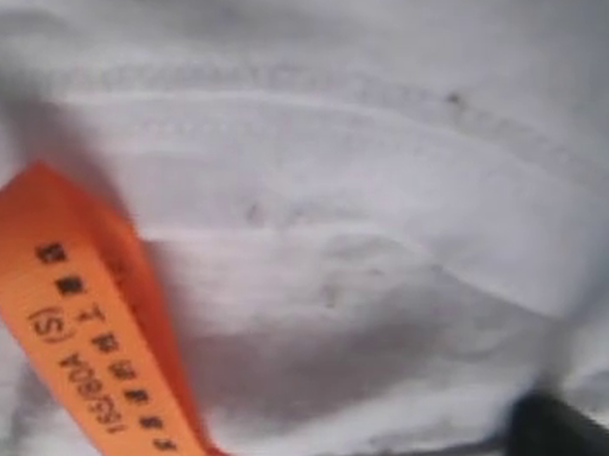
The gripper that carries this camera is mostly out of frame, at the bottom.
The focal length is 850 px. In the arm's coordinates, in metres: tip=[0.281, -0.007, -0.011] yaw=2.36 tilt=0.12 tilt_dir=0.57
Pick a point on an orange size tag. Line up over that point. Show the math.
Orange size tag: pixel (97, 323)
Spot straight below the gripper: (202, 447)
Gap right in the image ≈ -0.013 m
Gap up in the image ≈ 0.028 m
Image right, in the arm's axes = (cos(yaw), sin(yaw)) = (cos(2.36), sin(2.36)) = (-0.710, 0.704)
Image up, in the arm's axes = (-sin(yaw), cos(yaw)) = (-0.704, -0.710)
Move = gap right * image right + gap up * image up = -0.013 * (-0.710, 0.704) + 0.028 * (-0.704, -0.710) = (-0.010, -0.029) m
New position = tip + move = (0.281, -0.007) + (-0.010, -0.029) = (0.271, -0.036) m
Distance to move = sqrt((-0.010)^2 + (-0.029)^2) = 0.031 m
Lined up before the move (within 0.02 m)? 0.031 >= 0.02, so no
